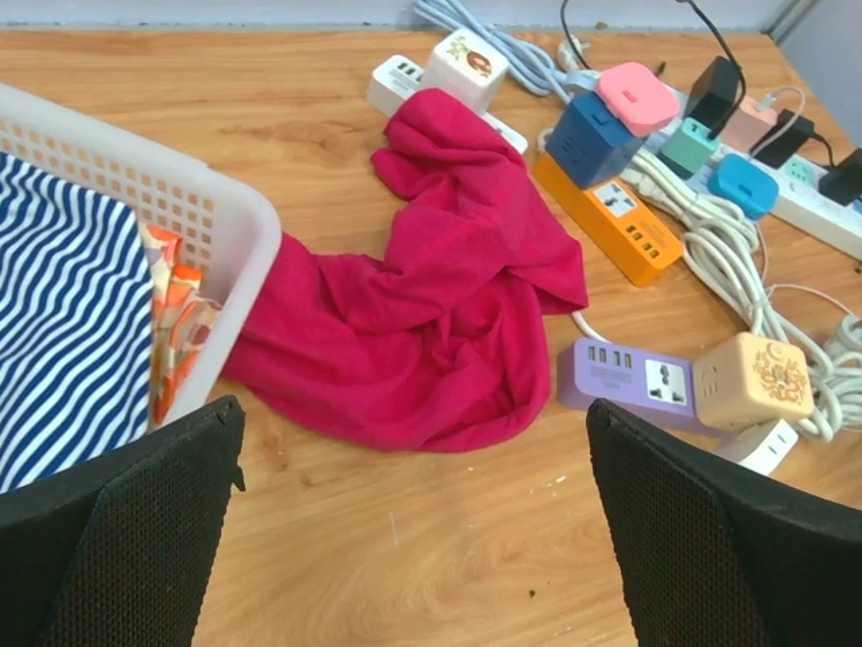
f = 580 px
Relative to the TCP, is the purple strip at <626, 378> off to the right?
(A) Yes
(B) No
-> A
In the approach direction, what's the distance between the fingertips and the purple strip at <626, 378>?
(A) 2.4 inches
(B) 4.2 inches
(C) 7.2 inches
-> C
